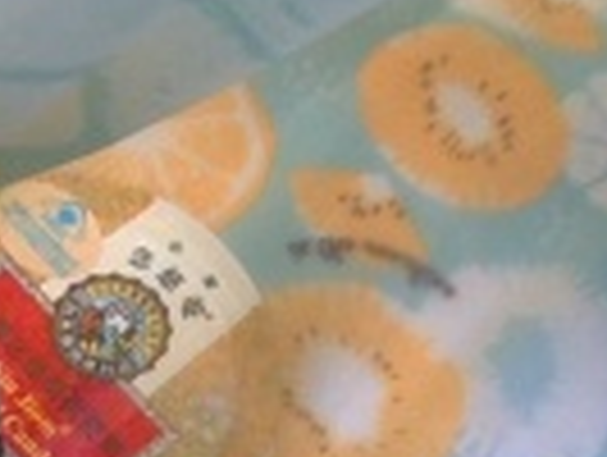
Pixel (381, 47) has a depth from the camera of 22.2 cm.
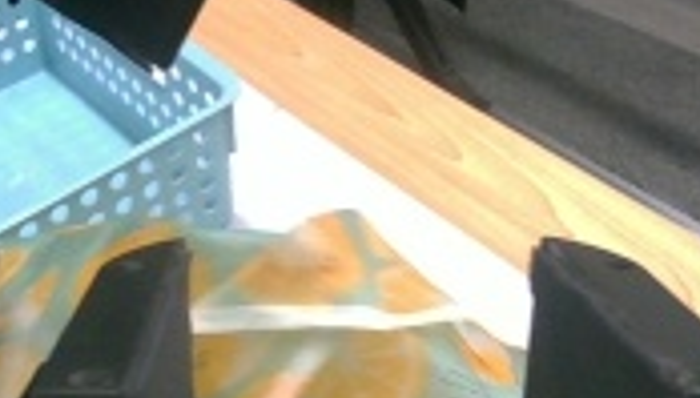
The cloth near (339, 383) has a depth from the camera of 26.5 cm.
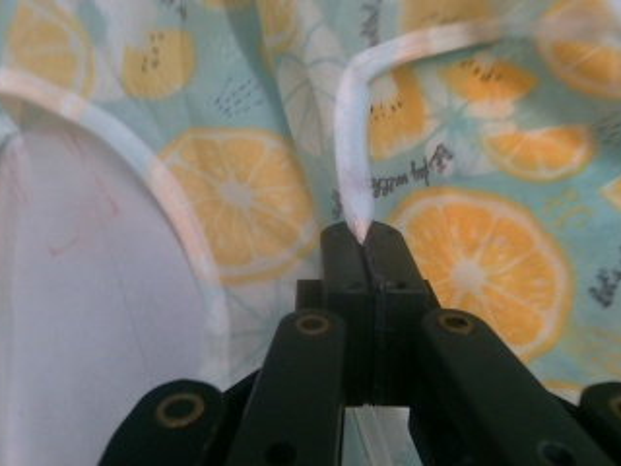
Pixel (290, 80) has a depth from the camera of 12.8 cm.
